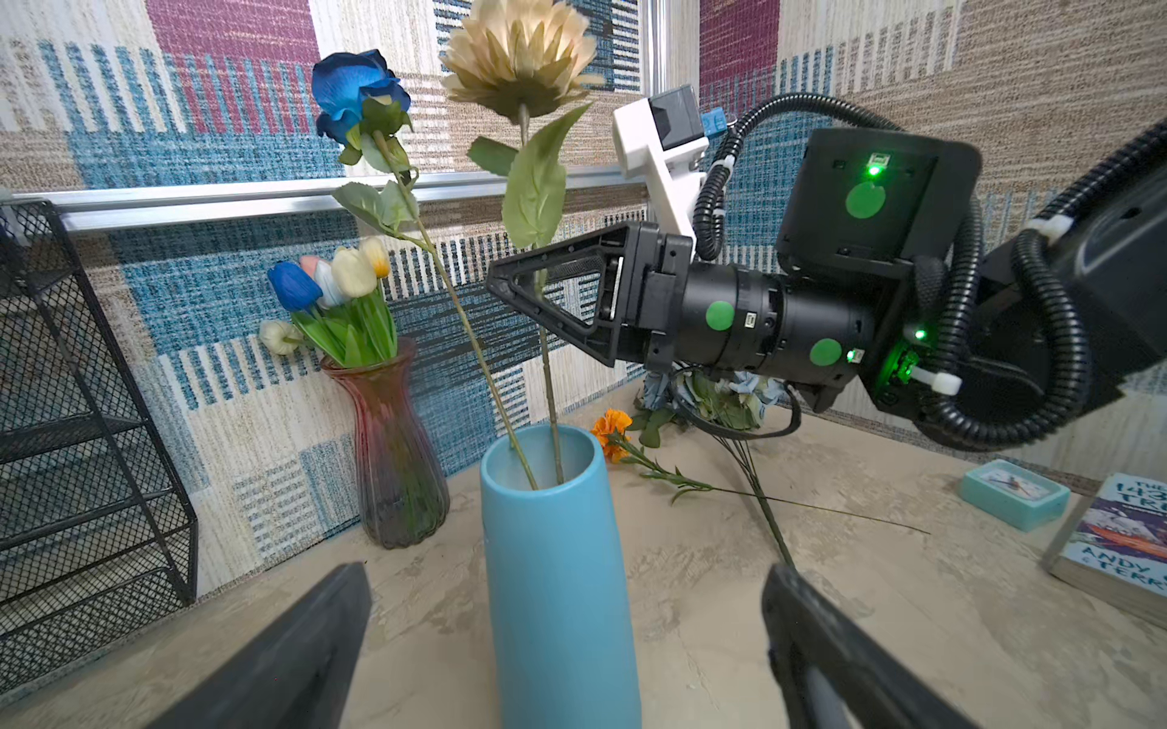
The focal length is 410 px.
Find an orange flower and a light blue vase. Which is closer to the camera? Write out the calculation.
Orange flower: at (613, 421), depth ≈ 60.0 cm
Light blue vase: at (561, 621), depth ≈ 21.6 cm
Compare the depths: 21.6 < 60.0
Closer: light blue vase
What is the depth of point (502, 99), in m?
0.237
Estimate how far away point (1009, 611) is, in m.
0.345
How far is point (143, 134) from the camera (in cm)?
37.3
